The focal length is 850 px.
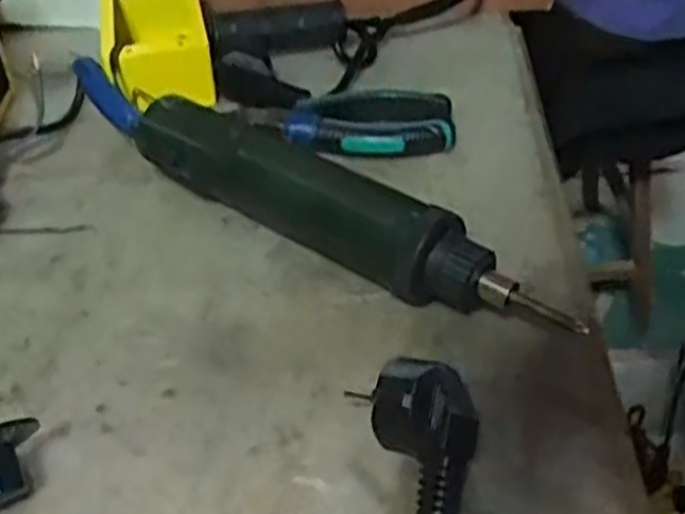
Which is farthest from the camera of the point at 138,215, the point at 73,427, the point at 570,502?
the point at 138,215

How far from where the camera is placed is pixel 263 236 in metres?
0.423

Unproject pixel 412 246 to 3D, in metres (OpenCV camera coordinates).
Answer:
(0.031, -0.004, 0.372)

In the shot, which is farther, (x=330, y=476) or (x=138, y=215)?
(x=138, y=215)

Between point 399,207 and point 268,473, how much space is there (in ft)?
0.418

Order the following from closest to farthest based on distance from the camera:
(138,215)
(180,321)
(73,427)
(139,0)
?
(73,427)
(180,321)
(138,215)
(139,0)

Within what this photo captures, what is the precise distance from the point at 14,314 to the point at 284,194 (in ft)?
0.445

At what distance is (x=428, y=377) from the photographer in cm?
30.4

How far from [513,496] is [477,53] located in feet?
0.995

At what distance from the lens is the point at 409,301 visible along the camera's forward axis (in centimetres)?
38.3

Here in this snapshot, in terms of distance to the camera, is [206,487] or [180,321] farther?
[180,321]

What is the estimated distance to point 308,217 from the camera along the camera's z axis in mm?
398

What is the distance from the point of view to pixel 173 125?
430 millimetres

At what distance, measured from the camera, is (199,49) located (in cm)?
48.6

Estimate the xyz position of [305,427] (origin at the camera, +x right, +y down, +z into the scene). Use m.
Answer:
(-0.015, 0.067, 0.338)

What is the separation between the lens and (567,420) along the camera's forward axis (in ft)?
1.094

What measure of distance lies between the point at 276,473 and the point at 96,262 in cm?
15.6

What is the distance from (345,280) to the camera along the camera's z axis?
15.61 inches

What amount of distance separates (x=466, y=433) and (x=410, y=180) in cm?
18.7

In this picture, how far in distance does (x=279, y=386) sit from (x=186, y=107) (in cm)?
16.5

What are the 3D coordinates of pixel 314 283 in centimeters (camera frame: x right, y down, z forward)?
(-1.3, 1.2, 40.0)

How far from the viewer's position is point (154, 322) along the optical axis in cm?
38.6

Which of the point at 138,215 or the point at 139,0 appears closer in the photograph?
the point at 138,215
